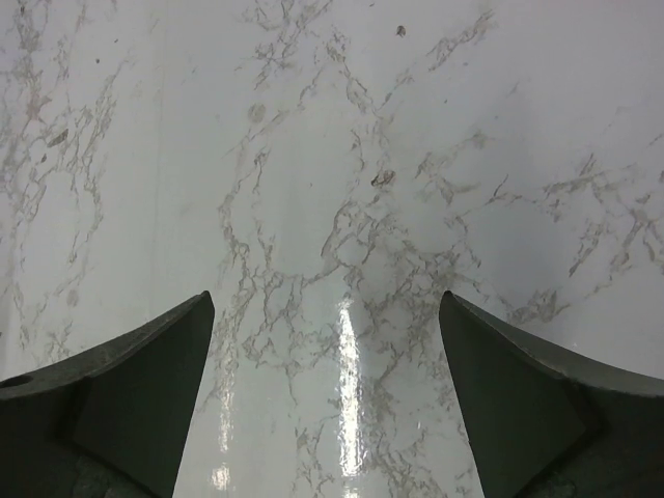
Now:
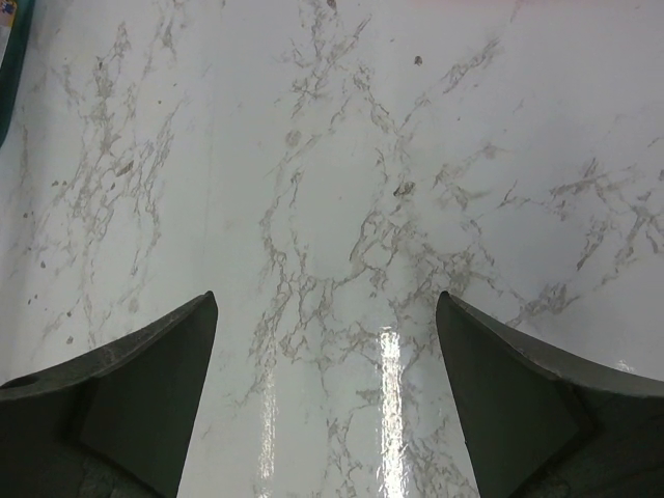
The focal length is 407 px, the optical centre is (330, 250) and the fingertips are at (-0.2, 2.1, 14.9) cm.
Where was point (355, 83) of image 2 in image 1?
[328, 53]
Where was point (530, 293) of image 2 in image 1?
[518, 299]
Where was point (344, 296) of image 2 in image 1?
[315, 295]
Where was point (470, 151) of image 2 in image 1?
[458, 139]
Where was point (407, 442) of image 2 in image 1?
[382, 455]
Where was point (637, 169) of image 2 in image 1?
[637, 169]
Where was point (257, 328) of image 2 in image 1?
[217, 327]
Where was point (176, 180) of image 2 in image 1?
[120, 154]
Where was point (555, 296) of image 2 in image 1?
[545, 303]
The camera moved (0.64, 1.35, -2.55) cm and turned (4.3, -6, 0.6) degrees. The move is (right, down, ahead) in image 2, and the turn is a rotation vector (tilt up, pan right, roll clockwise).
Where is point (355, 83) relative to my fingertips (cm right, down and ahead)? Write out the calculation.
In image 1: (328, 53)
Lens distortion: small
Without the rotation = (328, 53) rotated by (-4.3, 6, -0.6) degrees = (368, 88)
Parallax in x = 368 − 355 = 13 px
Pixels from centre = 368 − 330 = 38 px
Depth = (focal length × move right − pixels from centre × move ahead) ÷ parallax = (407 × 0.64 − 38 × (-2.55)) ÷ 13 = (260.48 − (-96.9)) ÷ 13 = 357.38 ÷ 13 = 27.5 cm
Right of the camera = (x − centre x) × depth ÷ focal length = (355 − 330) × 27.5 ÷ 407 = 1.7 cm
Down from the camera = (y − centre y) × depth ÷ focal length = (83 − 250) × 27.5 ÷ 407 = -11.3 cm
From the fingertips = (right, down, depth) − fingertips = (1.7, -11.3, 27.5) − (-0.2, 2.1, 14.9) = (1.9, -13.4, 12.6) cm
Between the fingers? no
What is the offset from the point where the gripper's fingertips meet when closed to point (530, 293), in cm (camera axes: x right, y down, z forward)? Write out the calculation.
In image 1: (518, 299)
Lens distortion: small
Without the rotation = (518, 299) rotated by (-4.3, 6, -0.6) degrees = (576, 332)
Parallax in x = 576 − 530 = 46 px
Pixels from centre = 576 − 330 = 246 px
Depth = (focal length × move right − pixels from centre × move ahead) ÷ parallax = (407 × 0.64 − 246 × (-2.55)) ÷ 46 = (260.48 − (-627.3)) ÷ 46 = 887.78 ÷ 46 = 19.3 cm
Right of the camera = (x − centre x) × depth ÷ focal length = (530 − 330) × 19.3 ÷ 407 = 9.5 cm
Down from the camera = (y − centre y) × depth ÷ focal length = (293 − 250) × 19.3 ÷ 407 = 2.0 cm
From the fingertips = (right, down, depth) − fingertips = (9.5, 2.0, 19.3) − (-0.2, 2.1, 14.9) = (9.7, -0.1, 4.4) cm
Between the fingers? no
